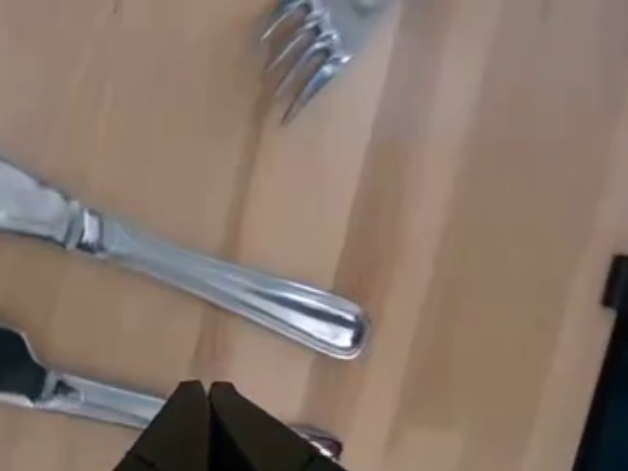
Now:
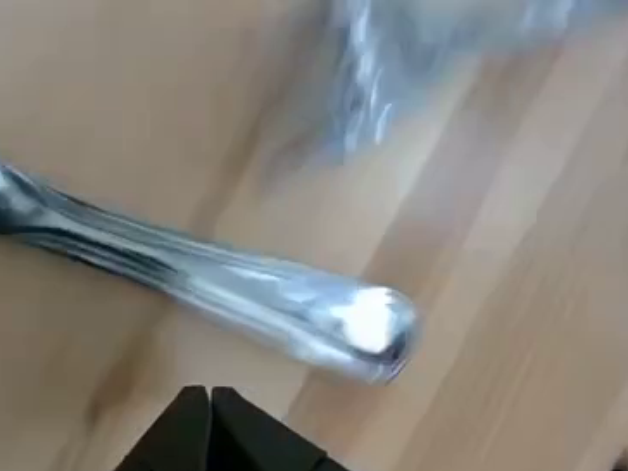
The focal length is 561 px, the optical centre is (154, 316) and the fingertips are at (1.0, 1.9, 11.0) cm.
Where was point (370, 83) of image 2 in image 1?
[333, 42]
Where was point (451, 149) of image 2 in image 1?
[398, 70]
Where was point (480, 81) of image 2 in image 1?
[408, 10]
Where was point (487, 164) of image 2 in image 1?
[430, 70]
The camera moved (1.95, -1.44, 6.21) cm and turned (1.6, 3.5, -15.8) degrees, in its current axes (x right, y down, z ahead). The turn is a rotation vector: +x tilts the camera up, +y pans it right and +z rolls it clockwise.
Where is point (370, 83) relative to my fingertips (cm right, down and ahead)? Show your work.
In image 1: (333, 42)
Lens distortion: small
Corrected for the turn = (333, 42) rotated by (-1.6, -3.5, 15.8) degrees = (357, 119)
Shift in y = 119 − 83 = 36 px
Pixels from centre = 119 − 316 = -197 px
Depth = (focal length × move down − pixels from centre × move ahead) / shift = (561 × (-1.44) − (-197) × 6.21) / 36 = (-807.84 − (-1223.37)) / 36 = 415.53 / 36 = 11.5 cm
Right of the camera = (x − centre x) × depth / focal length = (370 − 154) × 11.5 / 561 = 4.4 cm
Down from the camera = (y − centre y) × depth / focal length = (83 − 316) × 11.5 / 561 = -4.8 cm
From the fingertips = (right, down, depth) − fingertips = (4.4, -4.8, 11.5) − (1.0, 1.9, 11.0) = (3.4, -6.7, 0.5) cm
Between the fingers? no
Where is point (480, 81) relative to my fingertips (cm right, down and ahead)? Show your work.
In image 1: (408, 10)
Lens distortion: small
Corrected for the turn = (408, 10) rotated by (-1.6, -3.5, 15.8) degrees = (433, 111)
Shift in x = 433 − 480 = -47 px
Pixels from centre = 433 − 154 = 279 px
Depth = (focal length × move right − pixels from centre × move ahead) / shift = (561 × 1.95 − 279 × 6.21) / (-47) = (1093.95 − 1732.59) / (-47) = -638.64 / (-47) = 13.6 cm
Right of the camera = (x − centre x) × depth / focal length = (480 − 154) × 13.6 / 561 = 7.9 cm
Down from the camera = (y − centre y) × depth / focal length = (81 − 316) × 13.6 / 561 = -5.7 cm
From the fingertips = (right, down, depth) − fingertips = (7.9, -5.7, 13.6) − (1.0, 1.9, 11.0) = (6.9, -7.6, 2.6) cm
Between the fingers? no
